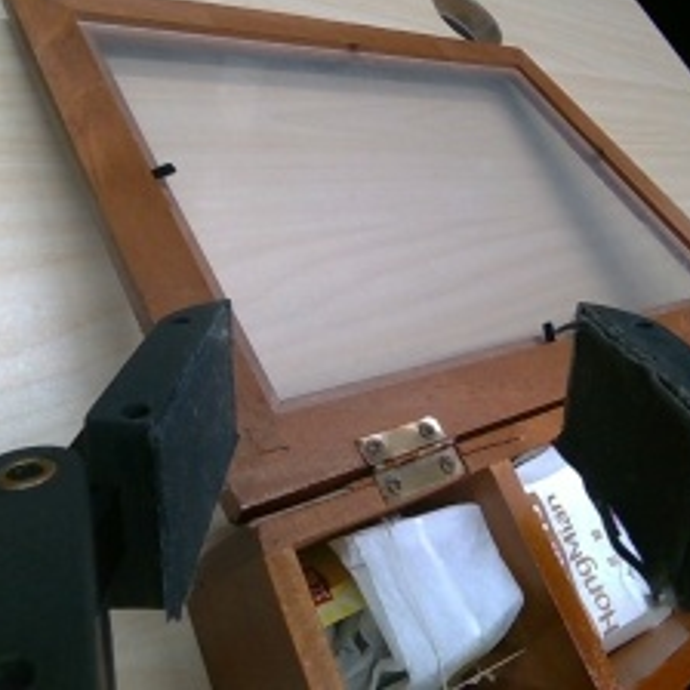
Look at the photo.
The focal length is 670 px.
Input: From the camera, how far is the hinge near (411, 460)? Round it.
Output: Close to 15 cm.
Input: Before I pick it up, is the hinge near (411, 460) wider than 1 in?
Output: Nope.
